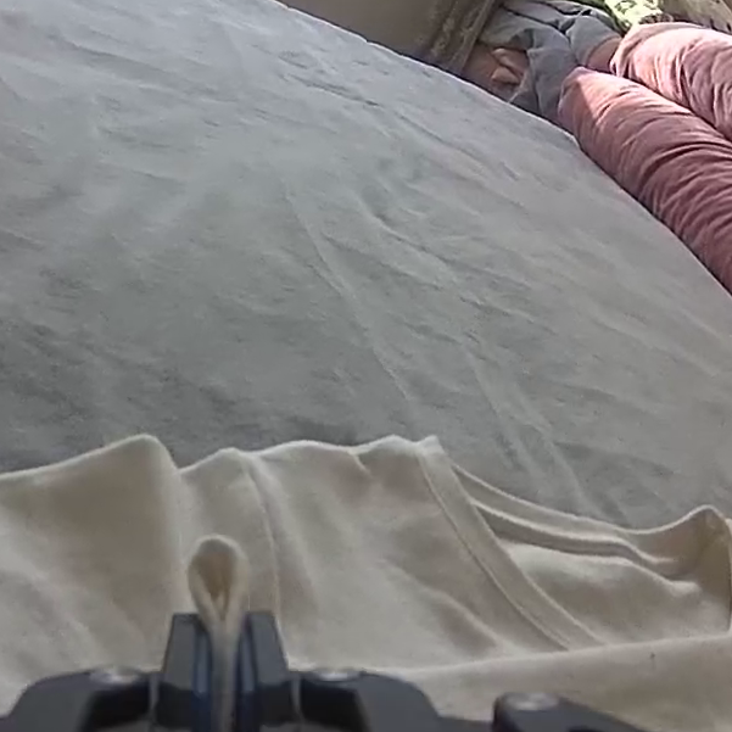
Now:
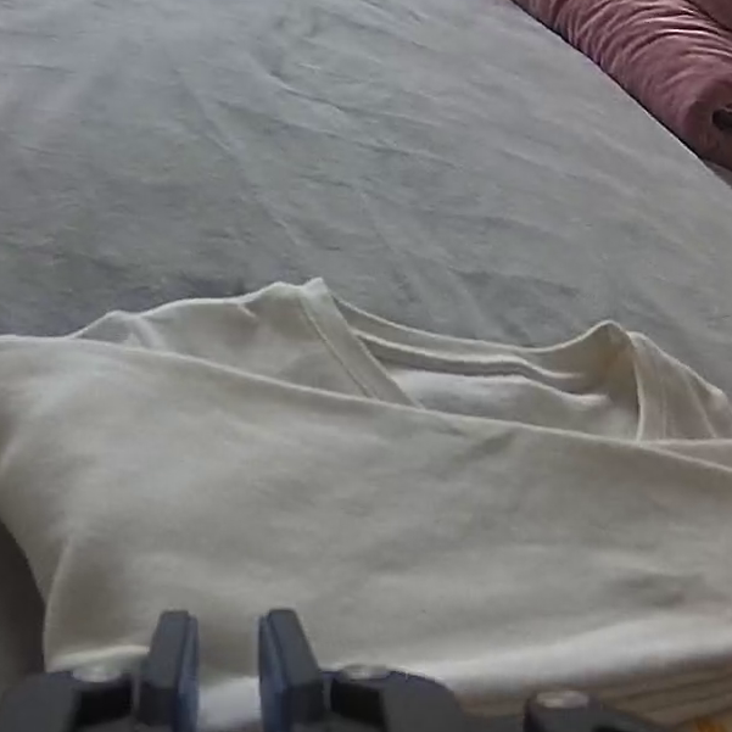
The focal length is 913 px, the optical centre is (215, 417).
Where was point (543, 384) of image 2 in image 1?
[644, 567]
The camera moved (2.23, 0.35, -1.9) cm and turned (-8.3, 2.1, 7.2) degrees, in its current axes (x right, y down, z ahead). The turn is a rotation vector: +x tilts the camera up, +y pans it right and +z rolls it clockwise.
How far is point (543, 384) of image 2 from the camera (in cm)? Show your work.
In image 1: (644, 567)
Lens distortion: too large to triangulate
Estimated depth ≈ 31.8 cm
